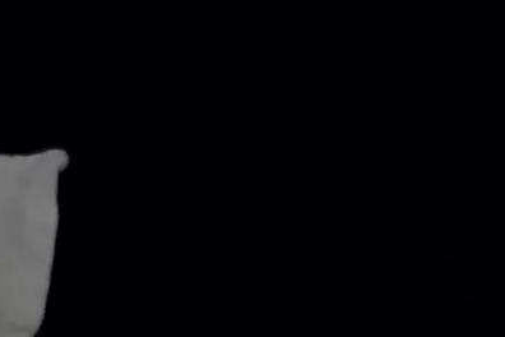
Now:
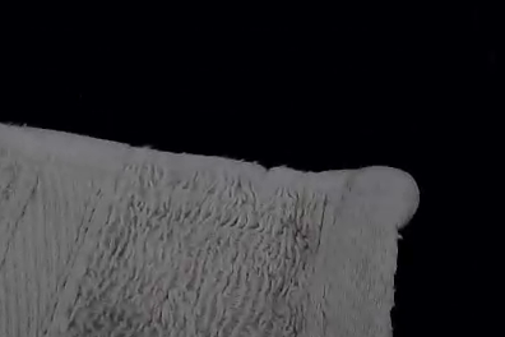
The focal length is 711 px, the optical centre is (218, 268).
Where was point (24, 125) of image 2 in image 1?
out of view
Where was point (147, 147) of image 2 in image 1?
out of view
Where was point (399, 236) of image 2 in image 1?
[63, 174]
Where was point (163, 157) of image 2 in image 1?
out of view
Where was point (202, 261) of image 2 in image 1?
out of view
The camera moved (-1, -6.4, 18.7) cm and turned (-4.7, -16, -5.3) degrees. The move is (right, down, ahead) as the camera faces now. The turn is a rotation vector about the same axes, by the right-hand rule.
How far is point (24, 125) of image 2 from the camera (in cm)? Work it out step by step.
Match in image 1: out of view, so can't triangulate
Depth ~ 15.9 cm
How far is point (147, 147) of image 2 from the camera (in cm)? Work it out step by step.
Match in image 1: out of view, so can't triangulate
Depth ~ 14.7 cm
